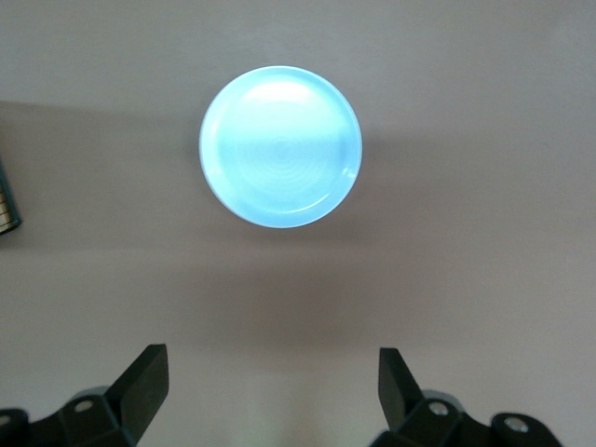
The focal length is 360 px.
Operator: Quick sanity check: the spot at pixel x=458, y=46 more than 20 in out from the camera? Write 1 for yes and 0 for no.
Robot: 0
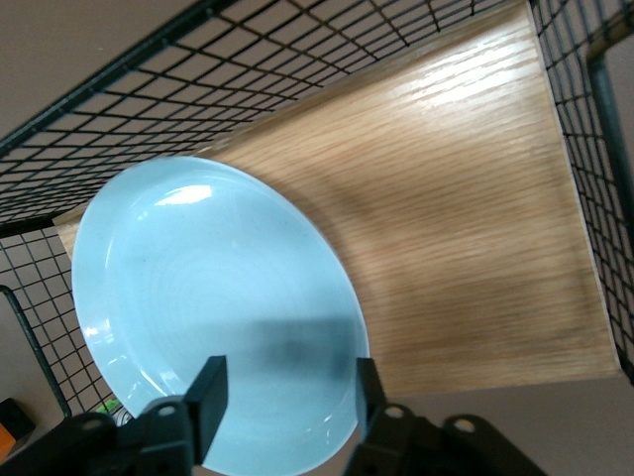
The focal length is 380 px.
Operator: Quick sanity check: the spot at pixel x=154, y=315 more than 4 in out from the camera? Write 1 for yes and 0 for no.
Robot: 1
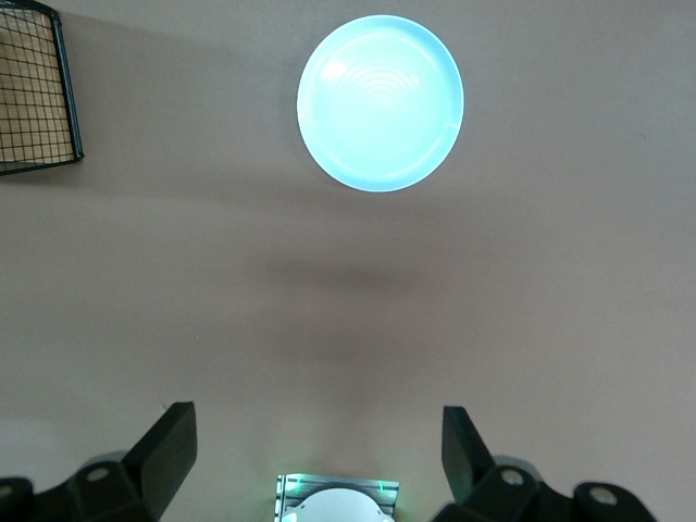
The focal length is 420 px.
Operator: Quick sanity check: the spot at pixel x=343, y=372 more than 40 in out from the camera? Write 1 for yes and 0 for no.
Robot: 0
